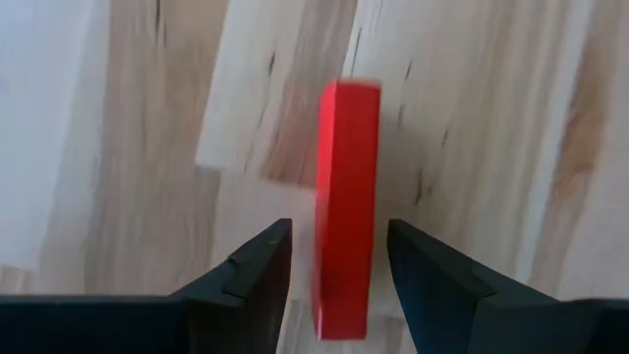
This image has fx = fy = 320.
Is point [443, 190] more in the foreground than the red bar at [346, 212]?
no
How far from the camera would you say point [251, 104] is? (Unit: centimeters)
about 11.2 cm
how far away is point [175, 265] from the camera in this shot
(Unit: centimeters)
about 11.4 cm
